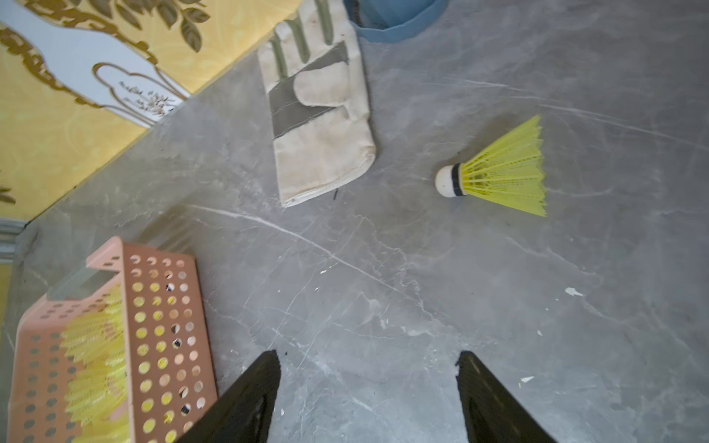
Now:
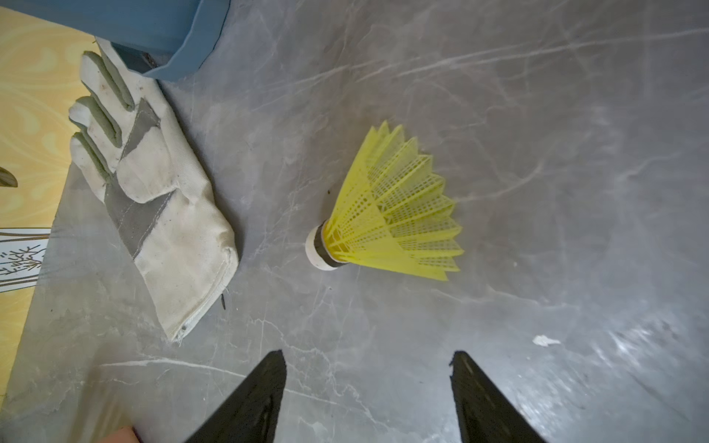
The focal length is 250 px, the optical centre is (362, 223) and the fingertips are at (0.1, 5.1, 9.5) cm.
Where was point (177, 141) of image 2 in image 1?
[359, 77]
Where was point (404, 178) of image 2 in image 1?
[521, 162]
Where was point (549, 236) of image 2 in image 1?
[600, 230]
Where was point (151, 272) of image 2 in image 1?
[284, 153]
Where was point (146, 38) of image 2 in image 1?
[385, 9]
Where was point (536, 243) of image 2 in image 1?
[590, 232]
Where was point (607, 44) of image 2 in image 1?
[674, 140]
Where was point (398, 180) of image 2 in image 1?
[518, 161]
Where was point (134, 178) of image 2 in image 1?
[308, 87]
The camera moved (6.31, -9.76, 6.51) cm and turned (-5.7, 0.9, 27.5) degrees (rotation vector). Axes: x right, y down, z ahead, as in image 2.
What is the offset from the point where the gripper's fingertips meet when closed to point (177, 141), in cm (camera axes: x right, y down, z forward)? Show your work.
Match in image 1: (359, 77)
Lens distortion: small, but non-square pixels can throw off triangulation
Depth by eye ≈ 19.9 cm
Right of the camera ≈ -14.8 cm
Down from the camera ≈ -6.1 cm
Offset = (right, down, depth) - fingertips = (-14.8, -6.1, 19.9) - (0.1, 5.1, 9.5) = (-14.9, -11.2, 10.4) cm
Between the fingers? no
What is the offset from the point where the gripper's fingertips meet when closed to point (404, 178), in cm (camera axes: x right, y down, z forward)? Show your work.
Match in image 1: (521, 162)
Lens distortion: small
With the camera's turn undone = (521, 162) rotated by (5.7, -0.9, -27.5) degrees = (469, 67)
Disparity in y = 67 - 178 = -111 px
Pixels from centre = 67 - 223 = -156 px
Depth = (focal length × move down - pixels from centre × move ahead) / disparity = (250 × (-9.76) - (-156) × 6.51) / (-111) = (-2440 - (-1015.56)) / (-111) = -1424.44 / (-111) = 12.8 cm
Right of the camera ≈ 2.2 cm
Down from the camera ≈ -2.1 cm
Offset = (right, down, depth) - fingertips = (2.2, -2.1, 12.8) - (0.1, 5.1, 9.5) = (2.1, -7.2, 3.3) cm
Between the fingers? no
